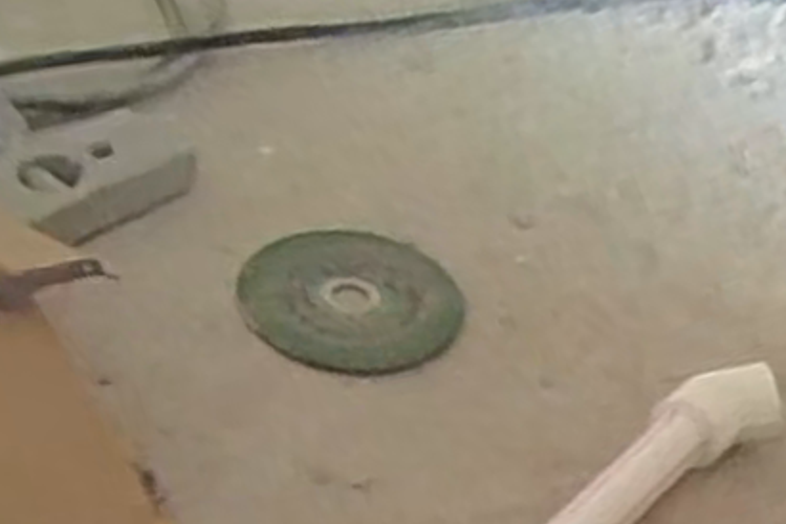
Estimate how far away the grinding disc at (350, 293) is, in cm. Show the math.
Endpoints: (234, 284), (465, 316)
Physical size ≈ 9.9 cm
Size in the image = √((465 - 234)² + (316 - 284)²) = 233 px
Focal length ≈ 1390 px
Distance = focal length × physical size / size in the image = 1390 × 9.9 / 233 = 59.1 cm
